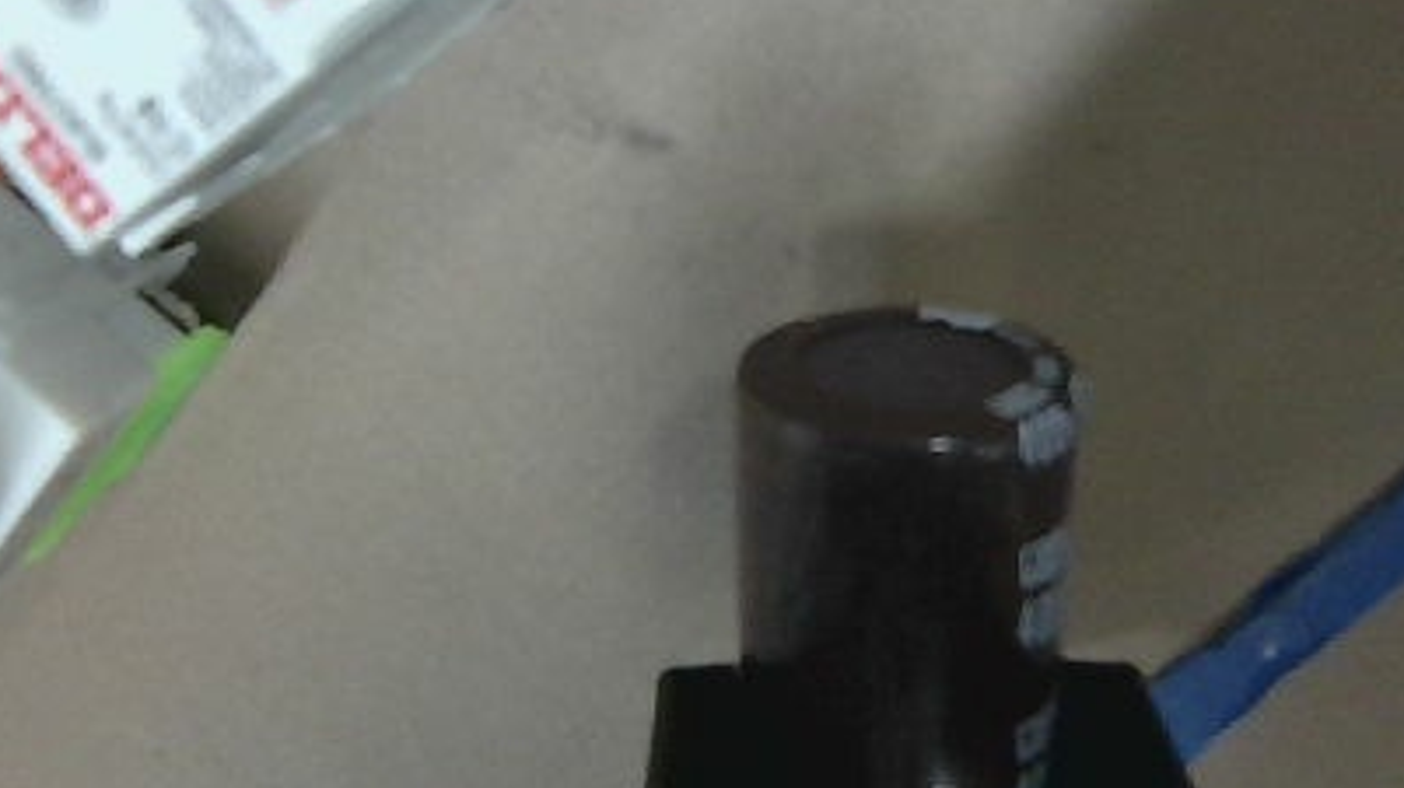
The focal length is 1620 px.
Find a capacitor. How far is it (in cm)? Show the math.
Position in the image: (912, 432)
Opposite edges: (744, 639), (1059, 639)
Size in pixels = 1059 - 744 = 315 px
Actual size ≈ 2.7 cm
Distance from the camera = focal length × actual size / size in pixels = 1620 × 2.7 / 315 = 13.9 cm
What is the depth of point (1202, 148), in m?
0.15
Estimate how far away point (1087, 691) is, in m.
0.15
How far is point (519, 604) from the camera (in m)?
0.19
